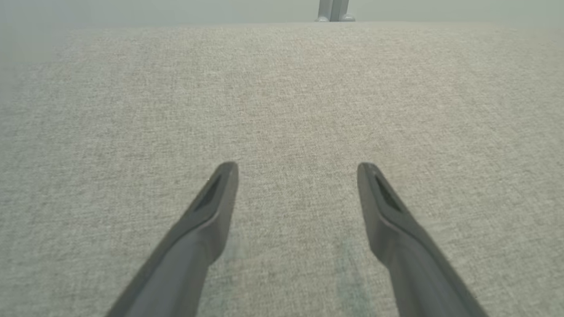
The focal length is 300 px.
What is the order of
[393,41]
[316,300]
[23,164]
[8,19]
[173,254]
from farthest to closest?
1. [8,19]
2. [393,41]
3. [23,164]
4. [316,300]
5. [173,254]

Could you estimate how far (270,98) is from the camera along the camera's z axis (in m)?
0.190

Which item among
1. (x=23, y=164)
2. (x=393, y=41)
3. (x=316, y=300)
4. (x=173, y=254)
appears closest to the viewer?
(x=173, y=254)

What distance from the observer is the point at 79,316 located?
10.2 centimetres

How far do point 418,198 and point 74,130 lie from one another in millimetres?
182

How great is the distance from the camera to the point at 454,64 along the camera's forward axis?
232 mm

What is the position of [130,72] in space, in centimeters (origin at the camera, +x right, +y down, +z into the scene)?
(-10.2, -5.9, 20.4)

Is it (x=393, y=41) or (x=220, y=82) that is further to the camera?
(x=393, y=41)

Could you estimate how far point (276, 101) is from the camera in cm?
18.7

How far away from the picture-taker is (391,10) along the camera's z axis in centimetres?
64.2

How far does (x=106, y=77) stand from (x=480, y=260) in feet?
0.769

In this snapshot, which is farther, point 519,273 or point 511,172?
point 511,172

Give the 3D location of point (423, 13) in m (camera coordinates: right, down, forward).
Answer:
(0.323, -0.331, 0.668)

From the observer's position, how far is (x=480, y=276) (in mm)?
117

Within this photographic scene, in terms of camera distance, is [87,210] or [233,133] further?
[233,133]

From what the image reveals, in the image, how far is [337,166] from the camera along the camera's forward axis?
15.3cm

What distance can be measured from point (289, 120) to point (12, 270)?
0.140 metres

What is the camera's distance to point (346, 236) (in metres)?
0.127

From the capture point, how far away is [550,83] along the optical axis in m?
0.224

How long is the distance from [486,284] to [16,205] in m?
0.199

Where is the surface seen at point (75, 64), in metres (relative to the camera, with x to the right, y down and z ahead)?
(-0.144, -0.066, 0.209)

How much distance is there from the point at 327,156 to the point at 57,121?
15.1cm

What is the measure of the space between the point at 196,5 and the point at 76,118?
0.442 metres
